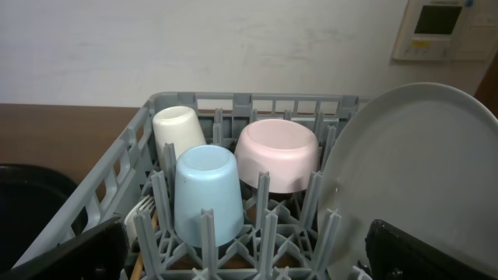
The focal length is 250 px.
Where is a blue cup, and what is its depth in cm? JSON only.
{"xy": [206, 181], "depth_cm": 22.1}
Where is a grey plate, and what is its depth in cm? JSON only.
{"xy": [410, 176], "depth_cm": 20.3}
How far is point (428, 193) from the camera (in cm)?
18.7
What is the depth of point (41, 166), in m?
0.364
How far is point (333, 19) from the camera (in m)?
0.535
